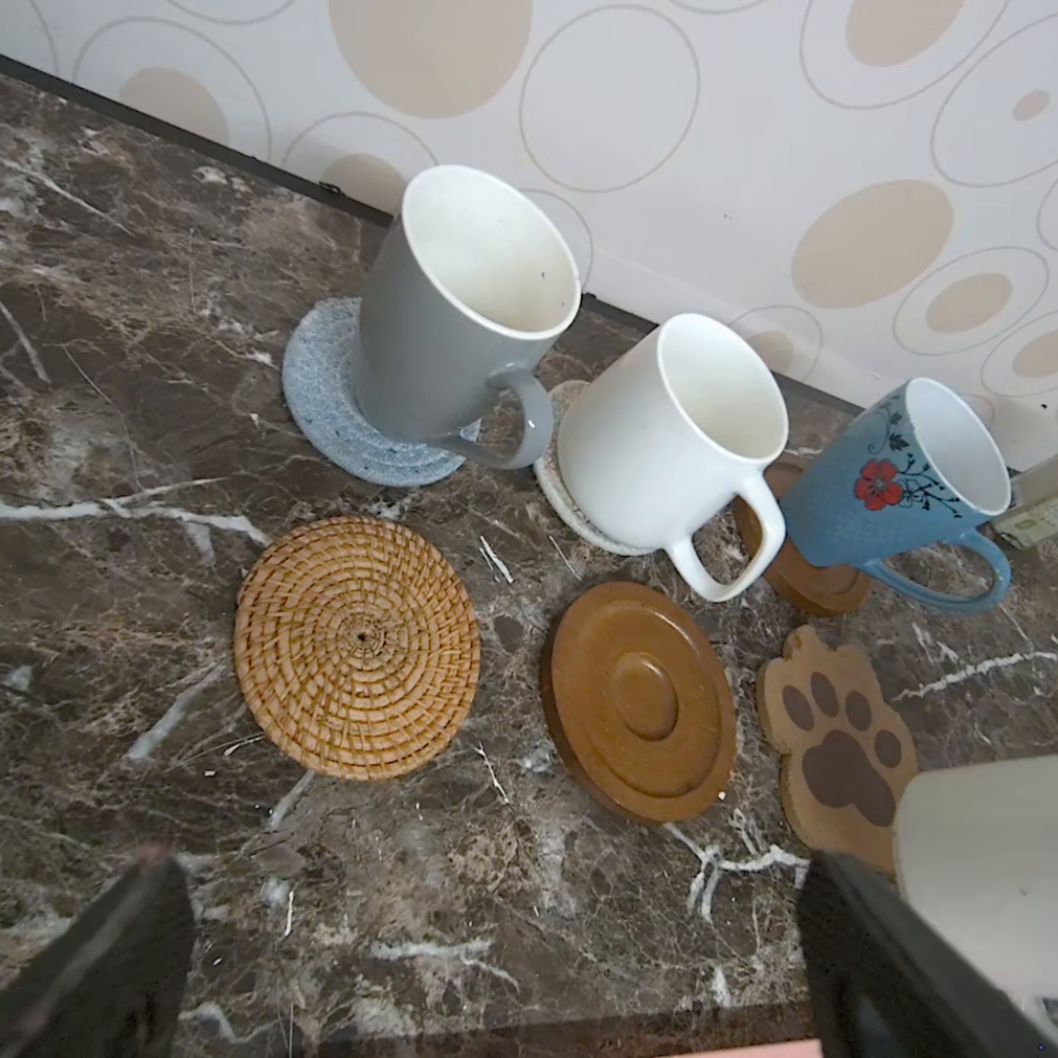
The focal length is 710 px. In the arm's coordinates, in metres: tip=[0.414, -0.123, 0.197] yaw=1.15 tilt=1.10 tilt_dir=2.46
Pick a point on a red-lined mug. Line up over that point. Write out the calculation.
Red-lined mug: pixel (1025, 882)
Going straight down, the gripper lands at: (233, 956)
Gap right in the image ~ 0.268 m
Gap up in the image ~ 0.021 m
Image right, in the arm's axes = (cos(yaw), sin(yaw)) = (cos(1.15), sin(1.15)) = (0.408, 0.913)
Image up, in the arm's axes = (-sin(yaw), cos(yaw)) = (-0.913, 0.408)
Move = gap right * image right + gap up * image up = 0.268 * (0.408, 0.913) + 0.021 * (-0.913, 0.408) = (0.090, 0.253) m
New position = tip + move = (0.414, -0.123) + (0.090, 0.253) = (0.504, 0.130) m
Distance to move = sqrt(0.090**2 + 0.253**2) = 0.269 m
Lined up before the move (within 0.02 m)? 0.269 >= 0.02, so no
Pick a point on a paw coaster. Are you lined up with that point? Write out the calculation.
Paw coaster: pixel (838, 730)
Going straight down, the gripper lands at: (233, 956)
Gap right in the image ~ 0.311 m
Gap up in the image ~ 0.104 m
Image right, in the arm's axes = (cos(yaw), sin(yaw)) = (cos(1.15), sin(1.15)) = (0.408, 0.913)
Image up, in the arm's axes = (-sin(yaw), cos(yaw)) = (-0.913, 0.408)
Move = gap right * image right + gap up * image up = 0.311 * (0.408, 0.913) + 0.104 * (-0.913, 0.408) = (0.032, 0.326) m
New position = tip + move = (0.414, -0.123) + (0.032, 0.326) = (0.446, 0.203) m
Distance to move = sqrt(0.032**2 + 0.326**2) = 0.328 m
Lined up (within 0.02 m)? 0.328 >= 0.02, so no
